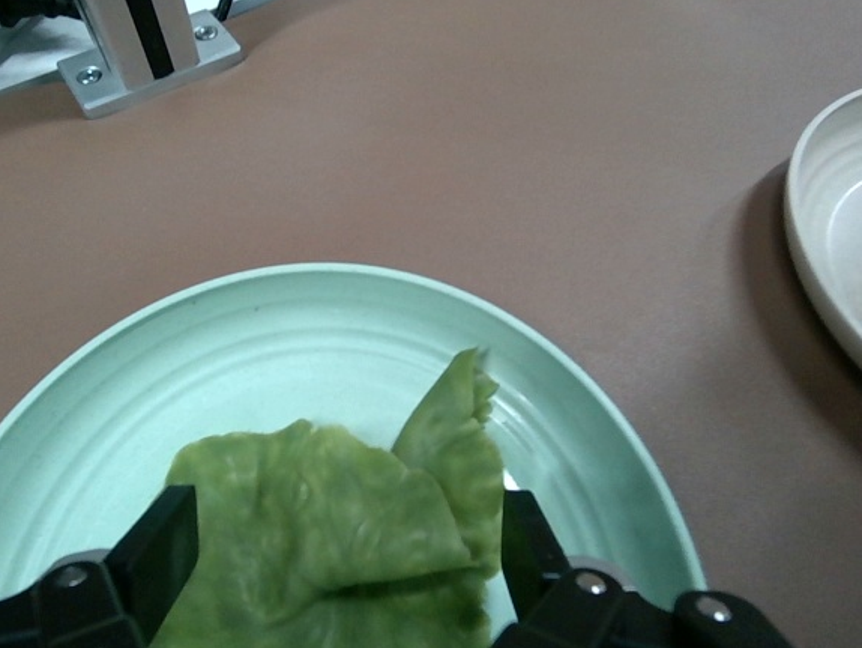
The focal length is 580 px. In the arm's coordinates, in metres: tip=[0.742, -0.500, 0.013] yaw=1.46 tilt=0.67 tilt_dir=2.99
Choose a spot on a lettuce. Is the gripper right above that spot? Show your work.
Lettuce: at (337, 535)
Going straight down, the gripper lands at: (349, 523)
Gap right in the image ≈ -0.002 m
Gap up in the image ≈ -0.005 m
Image right, in the arm's axes = (cos(yaw), sin(yaw)) = (cos(1.46), sin(1.46)) = (0.111, 0.994)
Image up, in the arm's axes = (-sin(yaw), cos(yaw)) = (-0.994, 0.111)
Move = gap right × image right + gap up × image up = -0.002 × (0.111, 0.994) + (-0.005) × (-0.994, 0.111) = (0.005, -0.003) m
New position = tip + move = (0.742, -0.500) + (0.005, -0.003) = (0.747, -0.503) m
Distance to move = √(0.005² + (-0.003)²) = 0.006 m
Lined up (within 0.02 m)? 0.006 < 0.02, so yes
